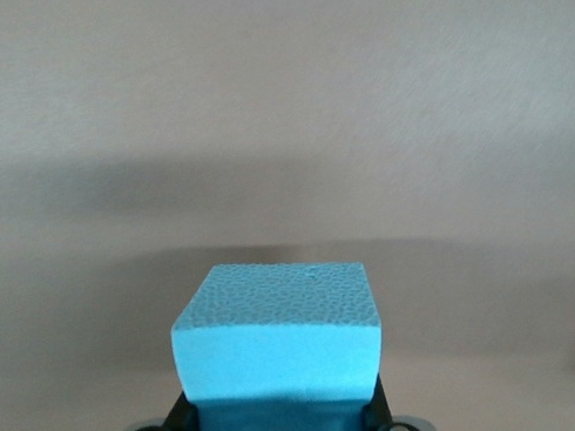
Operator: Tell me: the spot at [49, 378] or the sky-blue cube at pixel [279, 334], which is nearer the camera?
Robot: sky-blue cube at pixel [279, 334]
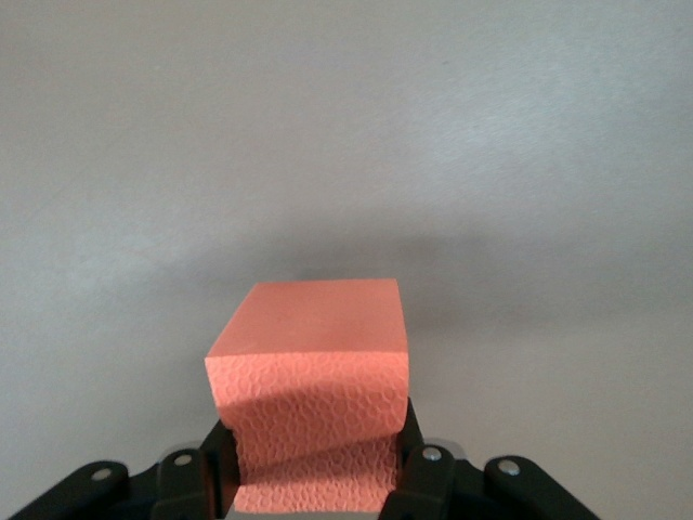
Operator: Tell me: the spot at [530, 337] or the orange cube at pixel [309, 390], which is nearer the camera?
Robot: orange cube at pixel [309, 390]
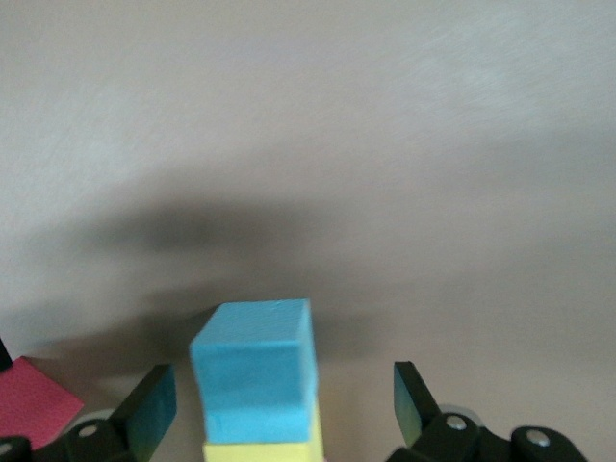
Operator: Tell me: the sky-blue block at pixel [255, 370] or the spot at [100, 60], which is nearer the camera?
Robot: sky-blue block at pixel [255, 370]
